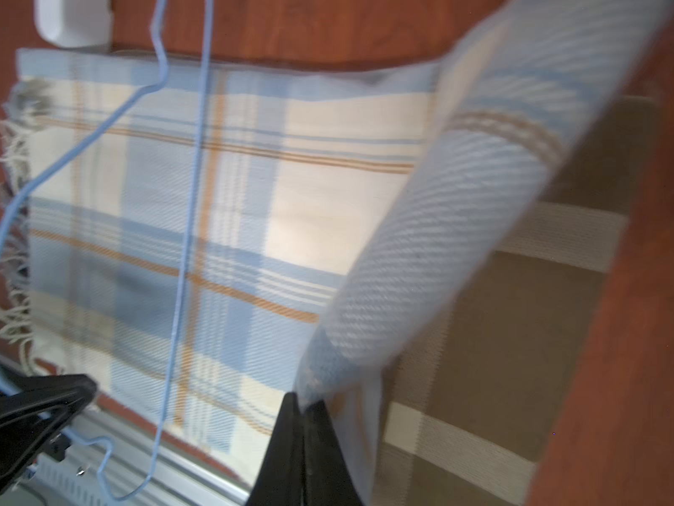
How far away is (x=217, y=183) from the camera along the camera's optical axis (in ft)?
0.735

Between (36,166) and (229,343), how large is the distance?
0.864 feet

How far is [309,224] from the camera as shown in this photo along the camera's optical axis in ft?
0.707

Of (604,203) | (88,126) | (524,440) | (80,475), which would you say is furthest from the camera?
(80,475)

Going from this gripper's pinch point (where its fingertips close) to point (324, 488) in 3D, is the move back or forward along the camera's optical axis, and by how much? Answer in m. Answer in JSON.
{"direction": "back", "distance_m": 0.034}

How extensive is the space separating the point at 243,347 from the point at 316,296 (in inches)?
3.22

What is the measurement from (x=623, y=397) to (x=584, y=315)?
5.2cm

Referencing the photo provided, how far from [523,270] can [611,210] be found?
56mm

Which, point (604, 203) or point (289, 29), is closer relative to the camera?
point (604, 203)

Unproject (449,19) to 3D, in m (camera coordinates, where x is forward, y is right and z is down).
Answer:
(0.198, 0.074, -0.146)

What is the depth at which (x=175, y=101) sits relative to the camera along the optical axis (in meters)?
0.219

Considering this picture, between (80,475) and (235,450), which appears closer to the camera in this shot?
(235,450)

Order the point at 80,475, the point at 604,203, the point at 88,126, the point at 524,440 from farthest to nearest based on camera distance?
the point at 80,475 → the point at 88,126 → the point at 524,440 → the point at 604,203

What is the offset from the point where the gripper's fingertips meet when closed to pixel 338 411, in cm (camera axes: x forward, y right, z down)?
(0.5, 1.0, 0.2)

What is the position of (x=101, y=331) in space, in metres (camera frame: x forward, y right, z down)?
(0.265, -0.240, 0.075)

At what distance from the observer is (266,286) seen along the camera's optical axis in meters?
0.227

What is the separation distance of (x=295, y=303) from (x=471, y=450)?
6.42 inches

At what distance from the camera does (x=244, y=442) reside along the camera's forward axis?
0.253 m

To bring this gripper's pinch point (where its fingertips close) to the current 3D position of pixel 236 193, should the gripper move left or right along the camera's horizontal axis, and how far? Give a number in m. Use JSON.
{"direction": "left", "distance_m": 0.072}

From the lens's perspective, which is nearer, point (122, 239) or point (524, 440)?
point (524, 440)

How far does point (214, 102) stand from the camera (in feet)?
0.708

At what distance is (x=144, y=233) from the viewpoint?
0.243 m

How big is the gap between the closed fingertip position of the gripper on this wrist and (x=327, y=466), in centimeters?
3.0

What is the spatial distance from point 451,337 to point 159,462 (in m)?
0.320

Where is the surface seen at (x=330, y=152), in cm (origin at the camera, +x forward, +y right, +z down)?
(20.8, -0.6, -6.9)

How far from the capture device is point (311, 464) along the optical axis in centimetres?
6.8

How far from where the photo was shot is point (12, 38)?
0.912ft
